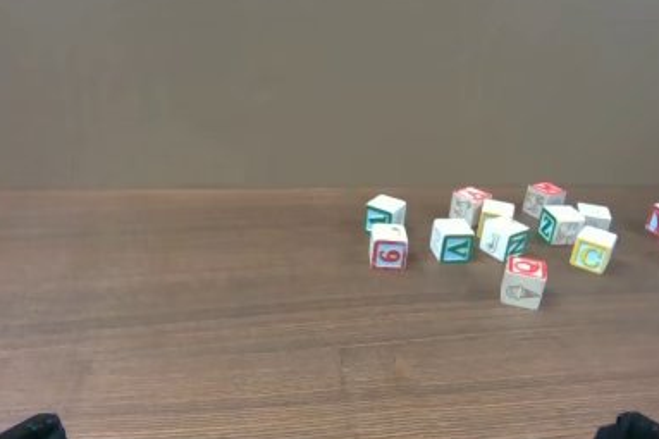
[request] What's the grasp width for the bee-marked cube at (525,271) in m?
[reply] 0.033 m
[request] Which is farther away in this picture, the blue-lettered cube at (503,241) or the bee-marked cube at (525,271)?
[reply] the blue-lettered cube
[request] How far away from the viewer does the red-faced cube at (388,250) sit in m?
[reply] 0.483 m
